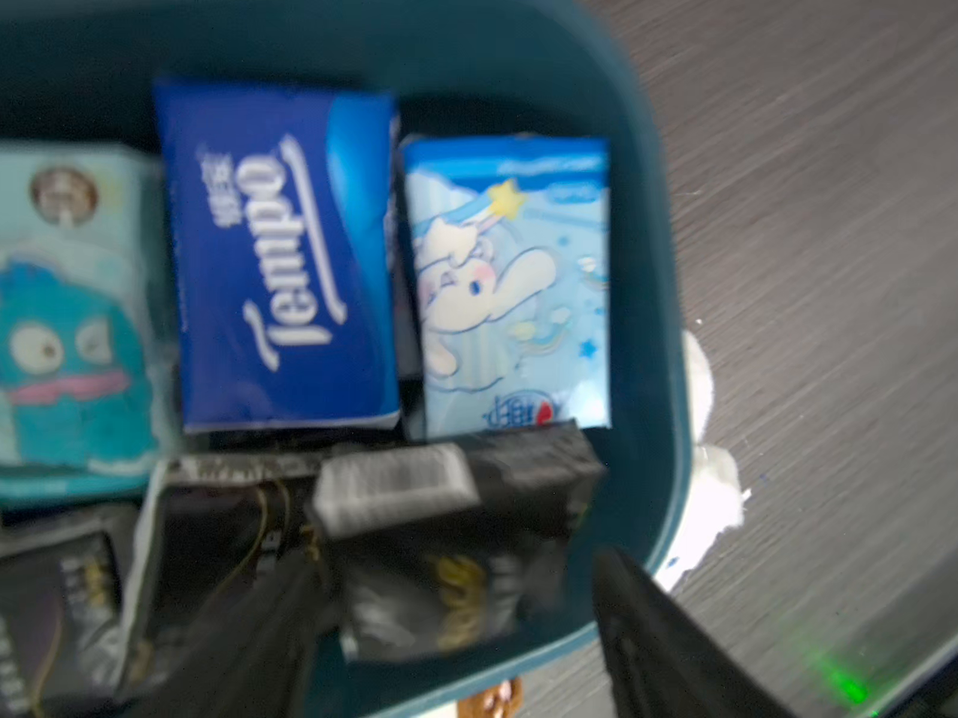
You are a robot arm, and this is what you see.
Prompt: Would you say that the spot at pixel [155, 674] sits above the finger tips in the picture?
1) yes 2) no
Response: 2

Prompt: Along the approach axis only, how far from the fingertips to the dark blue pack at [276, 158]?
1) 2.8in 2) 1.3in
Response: 2

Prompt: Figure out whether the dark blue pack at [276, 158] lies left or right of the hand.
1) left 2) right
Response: 1

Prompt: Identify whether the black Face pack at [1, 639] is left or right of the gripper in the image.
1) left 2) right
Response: 1

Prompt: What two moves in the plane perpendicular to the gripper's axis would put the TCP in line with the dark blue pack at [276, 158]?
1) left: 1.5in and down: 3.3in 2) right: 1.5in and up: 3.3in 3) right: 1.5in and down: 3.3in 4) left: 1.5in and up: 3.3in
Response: 4

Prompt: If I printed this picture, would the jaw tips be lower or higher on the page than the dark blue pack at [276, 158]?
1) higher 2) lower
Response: 2

